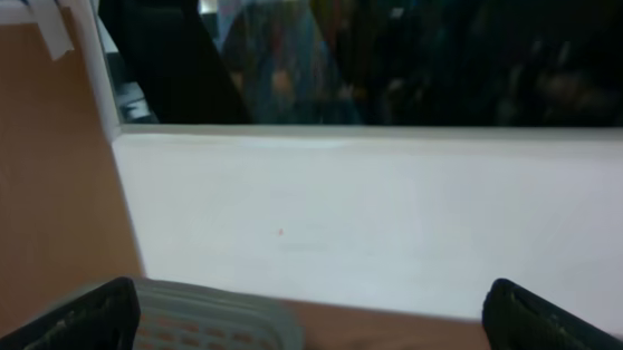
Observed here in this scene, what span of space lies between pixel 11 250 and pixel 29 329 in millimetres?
629

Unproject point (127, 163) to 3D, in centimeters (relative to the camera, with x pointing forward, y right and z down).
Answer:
(76.4, -39.1, -2.5)

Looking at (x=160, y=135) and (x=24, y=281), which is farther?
(x=160, y=135)

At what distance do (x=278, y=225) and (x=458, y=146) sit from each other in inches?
14.61

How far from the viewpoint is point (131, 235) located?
80.9cm

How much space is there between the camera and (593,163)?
1.863ft

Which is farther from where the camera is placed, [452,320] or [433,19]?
[452,320]

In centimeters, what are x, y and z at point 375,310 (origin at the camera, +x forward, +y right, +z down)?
(76.0, 13.4, 28.3)

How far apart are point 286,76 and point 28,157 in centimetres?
43.8

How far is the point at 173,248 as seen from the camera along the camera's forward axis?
0.822 metres

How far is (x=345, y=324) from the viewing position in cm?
72.7

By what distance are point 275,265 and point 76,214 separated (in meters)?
0.394

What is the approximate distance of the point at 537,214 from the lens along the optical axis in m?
0.615

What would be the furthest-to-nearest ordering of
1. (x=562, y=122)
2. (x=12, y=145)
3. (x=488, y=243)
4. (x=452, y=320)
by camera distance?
1. (x=452, y=320)
2. (x=488, y=243)
3. (x=562, y=122)
4. (x=12, y=145)

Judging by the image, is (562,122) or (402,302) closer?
(562,122)

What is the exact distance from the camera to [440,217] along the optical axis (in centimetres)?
65.6

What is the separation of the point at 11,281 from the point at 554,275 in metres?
0.900

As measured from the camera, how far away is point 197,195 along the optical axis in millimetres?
755

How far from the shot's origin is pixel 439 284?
2.324ft

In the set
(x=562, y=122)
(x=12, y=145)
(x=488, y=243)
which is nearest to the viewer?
(x=12, y=145)

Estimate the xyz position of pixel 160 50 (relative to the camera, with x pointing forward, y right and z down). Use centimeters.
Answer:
(68.3, -28.9, -23.7)

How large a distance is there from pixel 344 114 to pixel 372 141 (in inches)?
2.84

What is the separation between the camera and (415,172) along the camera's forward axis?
0.634 meters
